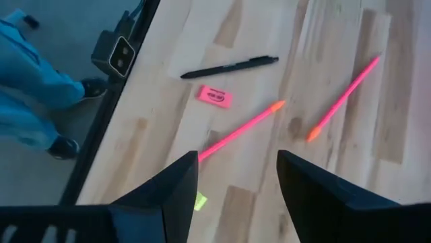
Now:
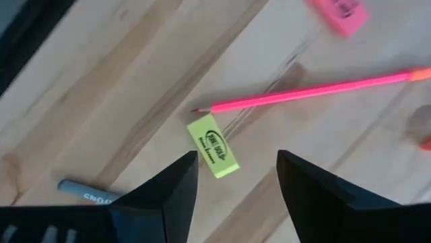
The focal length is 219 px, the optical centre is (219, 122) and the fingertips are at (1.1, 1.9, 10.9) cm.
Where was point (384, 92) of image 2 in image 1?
[265, 122]
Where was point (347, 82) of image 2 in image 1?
[241, 127]
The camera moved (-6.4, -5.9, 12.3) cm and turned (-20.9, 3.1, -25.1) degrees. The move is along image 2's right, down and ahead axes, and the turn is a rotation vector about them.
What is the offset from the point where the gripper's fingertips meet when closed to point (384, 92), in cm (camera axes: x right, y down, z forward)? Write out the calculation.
Same point in image 1: (265, 122)
Lens distortion: small
With the camera's turn undone = (265, 122) rotated by (20.9, -3.1, 25.1) degrees = (268, 60)
Disparity in x = 268 - 384 = -116 px
Pixels from centre = 268 - 219 = 49 px
Depth = (focal length * move right - pixels from centre * move ahead) / disparity = (219 * (-6.4) - 49 * 12.3) / (-116) = (-1401.6 - 602.7) / (-116) = -2004.3 / (-116) = 17.3 cm
Right of the camera = (x - centre x) * depth / focal length = (384 - 219) * 17.3 / 219 = 13.0 cm
Down from the camera = (y - centre y) * depth / focal length = (92 - 122) * 17.3 / 219 = -2.4 cm
Offset = (right, down, depth) - fingertips = (13.0, -2.4, 17.3) - (1.1, 1.9, 10.9) = (11.9, -4.3, 6.4) cm
Would the fingertips close on that exact spot? no
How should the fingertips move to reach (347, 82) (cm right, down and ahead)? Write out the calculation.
Same point in image 1: (241, 127)
Lens distortion: small
With the camera's turn undone = (241, 127) rotated by (20.9, -3.1, 25.1) degrees = (244, 54)
Disparity in x = 244 - 347 = -103 px
Pixels from centre = 244 - 219 = 25 px
Depth = (focal length * move right - pixels from centre * move ahead) / disparity = (219 * (-6.4) - 25 * 12.3) / (-103) = (-1401.6 - 307.5) / (-103) = -1709.1 / (-103) = 16.6 cm
Right of the camera = (x - centre x) * depth / focal length = (347 - 219) * 16.6 / 219 = 9.7 cm
Down from the camera = (y - centre y) * depth / focal length = (82 - 122) * 16.6 / 219 = -3.0 cm
Offset = (right, down, depth) - fingertips = (9.7, -3.0, 16.6) - (1.1, 1.9, 10.9) = (8.6, -4.9, 5.7) cm
Would the fingertips close on that exact spot? no
